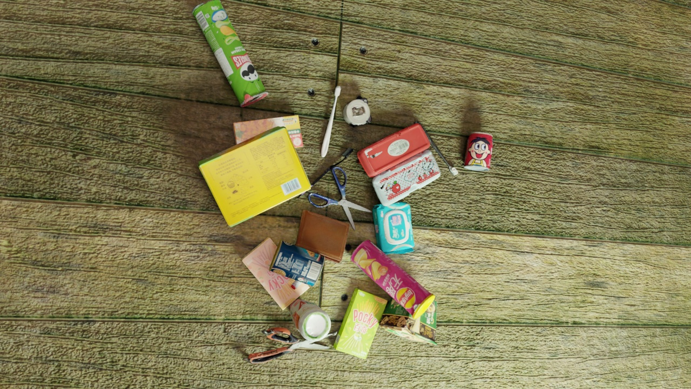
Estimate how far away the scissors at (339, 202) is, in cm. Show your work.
Edge pixels: (314, 192), (354, 229)
True size across the line of sight ≈ 13.5 cm
Size in pixels = √((354 - 314)² + (229 - 192)²) = 54 px
Focal length ≈ 500 px
Distance = focal length × true size / size in pixels = 500 × 13.5 / 54 = 125.0 cm
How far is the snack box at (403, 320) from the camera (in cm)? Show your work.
Edge pixels: (379, 322), (436, 322)
True size across the line of sight ≈ 14.1 cm
Size in pixels = 436 - 379 = 57 px
Distance = focal length × true size / size in pixels = 500 × 14.1 / 57 = 123.7 cm
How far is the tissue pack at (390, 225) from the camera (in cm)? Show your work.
Edge pixels: (395, 202), (395, 253)
True size across the line of sight ≈ 12.8 cm
Size in pixels = 253 - 202 = 51 px
Distance = focal length × true size / size in pixels = 500 × 12.8 / 51 = 125.5 cm
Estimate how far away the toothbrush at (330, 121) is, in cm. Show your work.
Edge pixels: (338, 85), (322, 157)
True size across the line of sight ≈ 18.2 cm
Size in pixels = √((338 - 322)² + (157 - 85)²) = 74 px
Distance = focal length × true size / size in pixels = 500 × 18.2 / 74 = 123.0 cm
